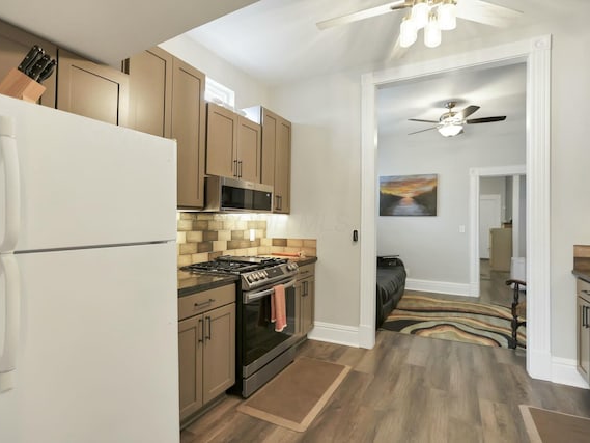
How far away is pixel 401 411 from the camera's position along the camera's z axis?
2.20 metres

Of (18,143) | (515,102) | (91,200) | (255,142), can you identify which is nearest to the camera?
(18,143)

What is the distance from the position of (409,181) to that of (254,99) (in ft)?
11.4

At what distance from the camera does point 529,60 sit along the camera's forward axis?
2.75m

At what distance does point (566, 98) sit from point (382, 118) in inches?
98.6

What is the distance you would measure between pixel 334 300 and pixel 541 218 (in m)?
1.95

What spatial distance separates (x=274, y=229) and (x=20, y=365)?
2965mm

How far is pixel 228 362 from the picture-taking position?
7.22 ft

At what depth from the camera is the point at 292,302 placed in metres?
2.99

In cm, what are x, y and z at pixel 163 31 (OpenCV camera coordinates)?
(-63, -91, 154)

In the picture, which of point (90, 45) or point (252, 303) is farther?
point (252, 303)

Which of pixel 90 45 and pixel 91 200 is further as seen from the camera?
pixel 90 45

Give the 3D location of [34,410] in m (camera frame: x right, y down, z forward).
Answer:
(-0.79, 0.57, 0.95)

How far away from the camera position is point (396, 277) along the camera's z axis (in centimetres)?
479

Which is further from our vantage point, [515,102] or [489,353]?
[515,102]

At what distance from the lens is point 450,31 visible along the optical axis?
9.22 ft

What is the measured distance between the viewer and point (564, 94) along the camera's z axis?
2655 millimetres

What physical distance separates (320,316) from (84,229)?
282cm

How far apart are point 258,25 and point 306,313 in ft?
8.75

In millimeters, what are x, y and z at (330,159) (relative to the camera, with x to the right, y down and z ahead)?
(376, -671, 3529)

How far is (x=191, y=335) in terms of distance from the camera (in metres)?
1.89

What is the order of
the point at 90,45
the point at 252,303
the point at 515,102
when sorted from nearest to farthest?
the point at 90,45 → the point at 252,303 → the point at 515,102

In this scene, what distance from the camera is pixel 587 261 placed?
8.51ft
